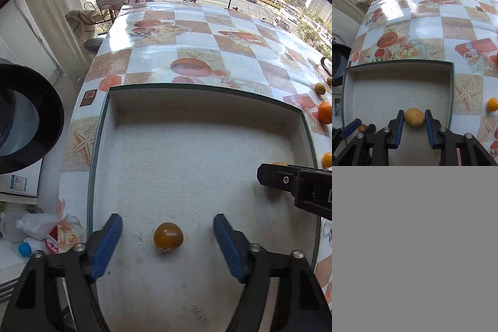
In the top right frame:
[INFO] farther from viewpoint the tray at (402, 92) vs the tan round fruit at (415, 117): tray
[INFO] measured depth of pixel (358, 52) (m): 0.194
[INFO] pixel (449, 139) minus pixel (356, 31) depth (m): -0.769
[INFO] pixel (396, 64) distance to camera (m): 0.125
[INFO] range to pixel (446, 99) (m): 0.123
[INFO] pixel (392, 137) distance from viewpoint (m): 0.065
